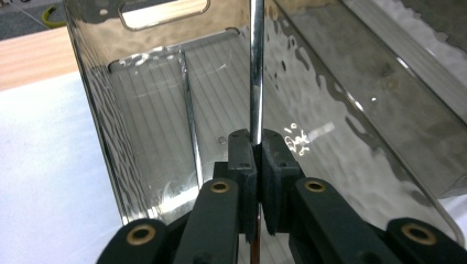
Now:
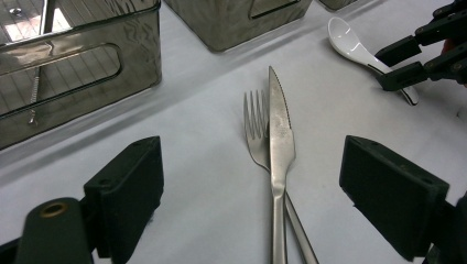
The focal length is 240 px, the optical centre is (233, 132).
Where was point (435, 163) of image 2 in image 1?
out of view
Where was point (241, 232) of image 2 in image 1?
out of view
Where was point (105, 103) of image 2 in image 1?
out of view
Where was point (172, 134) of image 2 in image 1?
out of view
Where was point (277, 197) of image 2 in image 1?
out of view
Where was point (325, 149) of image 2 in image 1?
out of view
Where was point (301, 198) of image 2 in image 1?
out of view
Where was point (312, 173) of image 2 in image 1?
out of view
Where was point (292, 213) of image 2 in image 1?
out of view
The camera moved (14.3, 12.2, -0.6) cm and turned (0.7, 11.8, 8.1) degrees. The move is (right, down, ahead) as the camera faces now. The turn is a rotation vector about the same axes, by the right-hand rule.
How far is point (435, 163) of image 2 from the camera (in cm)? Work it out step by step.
In image 1: out of view, so can't triangulate
Depth ≈ 23.3 cm
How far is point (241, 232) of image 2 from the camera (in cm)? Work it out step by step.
In image 1: out of view, so can't triangulate
Depth ≈ 16.7 cm
